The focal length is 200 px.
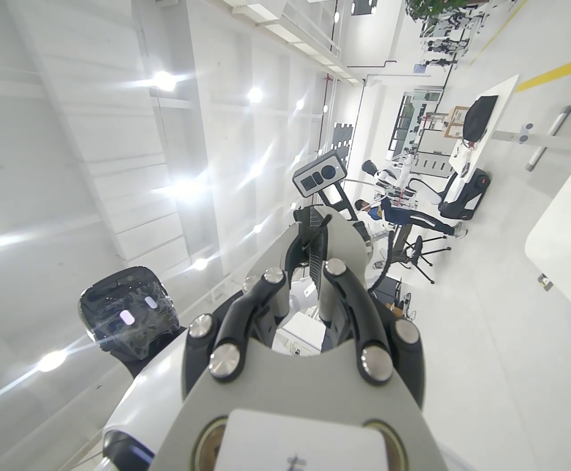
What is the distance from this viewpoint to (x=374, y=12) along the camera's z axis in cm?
580.7

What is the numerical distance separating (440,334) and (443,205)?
151.0 cm

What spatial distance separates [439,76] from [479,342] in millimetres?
7099

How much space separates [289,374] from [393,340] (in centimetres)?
4.0

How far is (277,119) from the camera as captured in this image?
5260 millimetres

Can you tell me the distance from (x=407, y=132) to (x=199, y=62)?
564.7 centimetres

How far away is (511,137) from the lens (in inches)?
56.02

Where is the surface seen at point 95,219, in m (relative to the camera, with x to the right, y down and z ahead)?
(-2.947, -0.011, 2.835)

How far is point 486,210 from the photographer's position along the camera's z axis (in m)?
2.114

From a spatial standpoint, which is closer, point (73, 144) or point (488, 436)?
point (488, 436)

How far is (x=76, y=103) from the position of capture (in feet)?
7.498

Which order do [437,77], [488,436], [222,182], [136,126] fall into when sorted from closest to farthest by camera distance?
1. [488,436]
2. [136,126]
3. [222,182]
4. [437,77]

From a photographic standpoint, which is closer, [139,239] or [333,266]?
[333,266]

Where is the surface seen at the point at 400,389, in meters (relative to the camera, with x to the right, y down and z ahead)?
(0.029, 0.051, 0.059)

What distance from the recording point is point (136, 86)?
2.708 meters

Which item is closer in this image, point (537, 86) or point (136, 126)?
point (537, 86)

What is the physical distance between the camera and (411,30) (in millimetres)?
5655

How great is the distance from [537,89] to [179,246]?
17.520 feet

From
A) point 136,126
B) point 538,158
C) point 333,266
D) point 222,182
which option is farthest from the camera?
point 222,182

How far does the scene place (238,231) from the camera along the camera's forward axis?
5136 millimetres

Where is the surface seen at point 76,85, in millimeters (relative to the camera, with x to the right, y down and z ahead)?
(-2559, -1519, 2242)

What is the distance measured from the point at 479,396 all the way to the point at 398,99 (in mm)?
7179

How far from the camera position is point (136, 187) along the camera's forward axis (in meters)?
3.019
